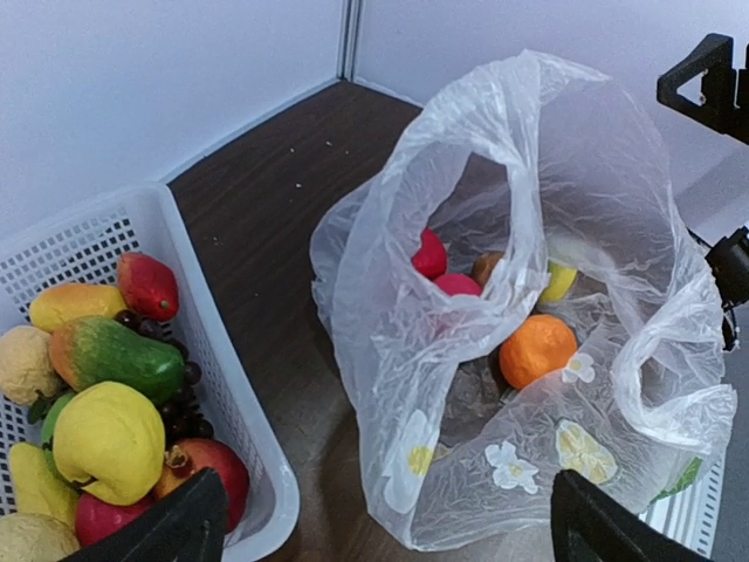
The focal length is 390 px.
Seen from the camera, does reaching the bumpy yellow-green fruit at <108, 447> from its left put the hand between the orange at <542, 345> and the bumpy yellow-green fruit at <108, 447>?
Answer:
no
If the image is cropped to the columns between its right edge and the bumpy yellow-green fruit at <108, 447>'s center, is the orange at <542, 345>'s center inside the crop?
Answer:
yes
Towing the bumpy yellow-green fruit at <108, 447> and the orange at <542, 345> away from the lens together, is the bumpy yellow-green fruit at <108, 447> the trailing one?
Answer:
yes
